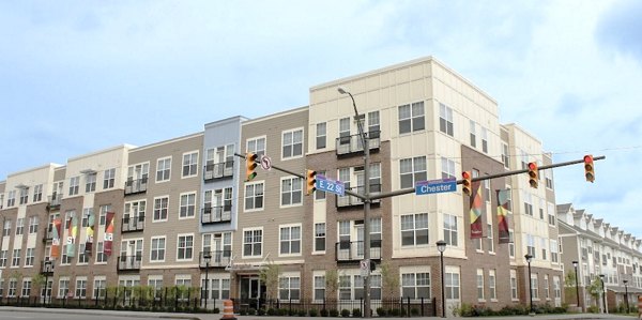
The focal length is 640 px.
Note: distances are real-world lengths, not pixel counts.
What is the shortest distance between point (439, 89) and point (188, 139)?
23.0 meters

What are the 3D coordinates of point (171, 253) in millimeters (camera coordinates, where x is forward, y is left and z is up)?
(52000, 12216, -7618)

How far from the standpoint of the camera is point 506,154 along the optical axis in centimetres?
5091

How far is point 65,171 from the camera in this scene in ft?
217

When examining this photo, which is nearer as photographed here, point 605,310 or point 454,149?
point 454,149

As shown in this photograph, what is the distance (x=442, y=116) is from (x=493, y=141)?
882 centimetres

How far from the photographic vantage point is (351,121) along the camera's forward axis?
139ft

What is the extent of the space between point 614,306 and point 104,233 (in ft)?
192

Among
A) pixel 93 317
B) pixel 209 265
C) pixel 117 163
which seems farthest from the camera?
pixel 117 163

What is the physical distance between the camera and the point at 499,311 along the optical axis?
41.8 metres

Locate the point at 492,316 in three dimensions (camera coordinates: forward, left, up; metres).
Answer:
(39.12, -10.57, -9.62)

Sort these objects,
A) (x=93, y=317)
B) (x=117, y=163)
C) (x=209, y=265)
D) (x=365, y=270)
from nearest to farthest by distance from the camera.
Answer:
(x=365, y=270) → (x=93, y=317) → (x=209, y=265) → (x=117, y=163)

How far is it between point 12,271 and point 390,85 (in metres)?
49.7

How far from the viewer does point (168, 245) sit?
52375 millimetres

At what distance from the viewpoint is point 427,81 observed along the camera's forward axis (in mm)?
39781

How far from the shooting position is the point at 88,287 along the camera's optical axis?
189ft

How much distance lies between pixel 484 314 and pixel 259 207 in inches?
699

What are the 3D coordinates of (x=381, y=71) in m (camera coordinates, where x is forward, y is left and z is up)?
(41.88, -3.98, 5.85)

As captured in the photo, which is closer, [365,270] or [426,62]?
[365,270]

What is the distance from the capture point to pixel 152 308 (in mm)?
48094

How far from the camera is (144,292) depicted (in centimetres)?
5100

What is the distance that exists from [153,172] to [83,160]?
11862mm

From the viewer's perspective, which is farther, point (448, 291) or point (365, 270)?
point (448, 291)
